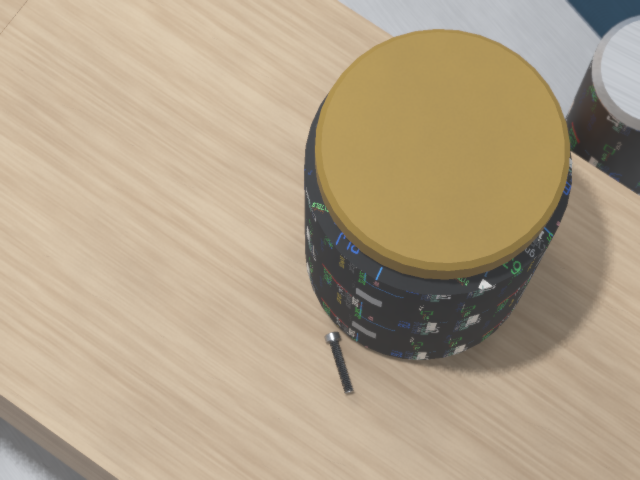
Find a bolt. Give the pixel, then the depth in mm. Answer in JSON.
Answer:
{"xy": [339, 360], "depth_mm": 626}

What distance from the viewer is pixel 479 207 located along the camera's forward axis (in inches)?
20.09

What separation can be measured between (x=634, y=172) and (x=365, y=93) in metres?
0.410

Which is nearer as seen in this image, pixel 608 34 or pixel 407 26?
pixel 608 34

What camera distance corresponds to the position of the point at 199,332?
63.4cm

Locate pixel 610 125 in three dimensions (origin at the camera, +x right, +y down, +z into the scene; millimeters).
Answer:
(152, -60, 849)

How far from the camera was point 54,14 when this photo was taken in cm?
66.9

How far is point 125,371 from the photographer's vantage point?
0.629 m

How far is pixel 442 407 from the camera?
2.054 ft

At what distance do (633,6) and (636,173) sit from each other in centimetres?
86.7

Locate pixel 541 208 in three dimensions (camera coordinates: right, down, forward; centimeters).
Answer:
(7.0, -1.0, 51.0)

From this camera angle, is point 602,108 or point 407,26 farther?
point 407,26

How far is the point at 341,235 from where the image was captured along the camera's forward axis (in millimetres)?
525

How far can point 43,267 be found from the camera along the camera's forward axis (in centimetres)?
64.0

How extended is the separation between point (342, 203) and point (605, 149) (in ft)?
1.309

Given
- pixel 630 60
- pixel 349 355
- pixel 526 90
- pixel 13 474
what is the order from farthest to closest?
pixel 13 474, pixel 630 60, pixel 349 355, pixel 526 90

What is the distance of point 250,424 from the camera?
62.4 centimetres

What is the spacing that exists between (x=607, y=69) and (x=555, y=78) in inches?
5.10
